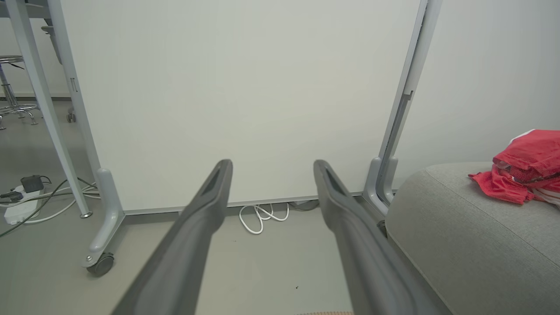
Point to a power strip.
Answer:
(20,208)

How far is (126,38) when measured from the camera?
0.519 meters

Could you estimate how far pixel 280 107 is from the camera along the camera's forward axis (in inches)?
26.70

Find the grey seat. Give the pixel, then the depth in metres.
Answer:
[459,232], 0.434 metres

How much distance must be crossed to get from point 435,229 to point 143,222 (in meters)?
0.919

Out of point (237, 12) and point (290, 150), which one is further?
point (290, 150)

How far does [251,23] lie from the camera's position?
0.563 meters

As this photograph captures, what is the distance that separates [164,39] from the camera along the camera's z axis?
53.7 cm

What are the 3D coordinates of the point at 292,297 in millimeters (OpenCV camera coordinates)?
(33, 397, 571)

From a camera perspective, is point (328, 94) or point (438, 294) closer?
point (438, 294)

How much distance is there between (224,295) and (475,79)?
1121mm

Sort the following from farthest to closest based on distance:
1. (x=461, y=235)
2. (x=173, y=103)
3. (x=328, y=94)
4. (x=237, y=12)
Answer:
(x=328, y=94) > (x=173, y=103) > (x=237, y=12) > (x=461, y=235)

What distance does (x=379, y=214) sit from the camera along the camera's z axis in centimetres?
86.7

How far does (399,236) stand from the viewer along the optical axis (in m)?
0.600

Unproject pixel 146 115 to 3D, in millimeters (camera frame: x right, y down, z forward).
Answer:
(-382, -102, 606)

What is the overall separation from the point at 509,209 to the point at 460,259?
135 millimetres

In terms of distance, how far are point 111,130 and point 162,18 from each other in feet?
1.126

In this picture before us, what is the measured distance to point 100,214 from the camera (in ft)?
2.604

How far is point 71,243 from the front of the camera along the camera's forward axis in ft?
2.189

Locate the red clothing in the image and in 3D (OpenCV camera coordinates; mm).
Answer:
[520,171], at (492, 42, 414)
